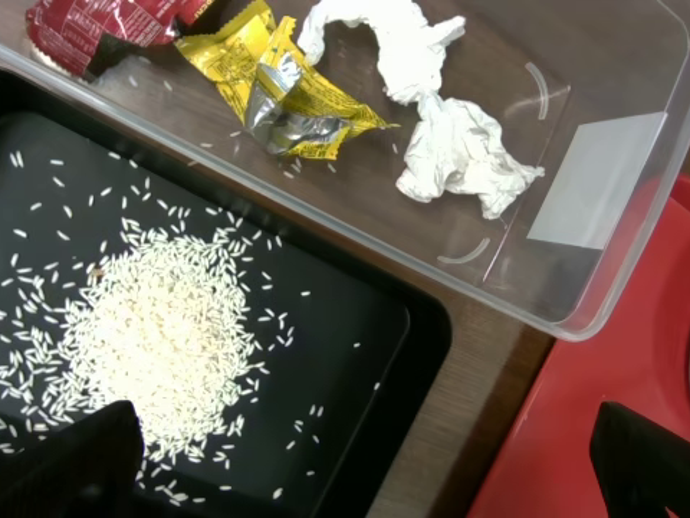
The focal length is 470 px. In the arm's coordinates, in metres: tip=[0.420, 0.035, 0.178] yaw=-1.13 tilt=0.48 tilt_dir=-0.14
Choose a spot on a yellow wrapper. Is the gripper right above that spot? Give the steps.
Yellow wrapper: at (243, 56)
Going straight down, the gripper lands at: (279, 300)
Gap right in the image: about -0.021 m
Gap up in the image: about 0.131 m
Image right, in the arm's axes = (cos(yaw), sin(yaw)) = (cos(-1.13), sin(-1.13)) = (0.427, -0.904)
Image up, in the arm's axes = (-sin(yaw), cos(yaw)) = (0.904, 0.427)
Move = gap right * image right + gap up * image up = -0.021 * (0.427, -0.904) + 0.131 * (0.904, 0.427) = (0.109, 0.075) m
Goal = tip + move = (0.420, 0.035) + (0.109, 0.075) = (0.529, 0.110) m
Length of the move = sqrt(0.109^2 + 0.075^2) = 0.132 m
Lined up (within 0.02 m)? 0.132 >= 0.02, so no
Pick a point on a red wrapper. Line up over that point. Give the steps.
Red wrapper: at (71, 23)
Going straight down, the gripper lands at: (279, 300)
Gap right in the image: about -0.098 m
Gap up in the image: about 0.134 m
Image right, in the arm's axes = (cos(yaw), sin(yaw)) = (cos(-1.13), sin(-1.13)) = (0.427, -0.904)
Image up, in the arm's axes = (-sin(yaw), cos(yaw)) = (0.904, 0.427)
Move = gap right * image right + gap up * image up = -0.098 * (0.427, -0.904) + 0.134 * (0.904, 0.427) = (0.079, 0.146) m
Goal = tip + move = (0.420, 0.035) + (0.079, 0.146) = (0.499, 0.181) m
Length of the move = sqrt(0.079^2 + 0.146^2) = 0.166 m
Lined up already (within 0.02 m)? 0.166 >= 0.02, so no
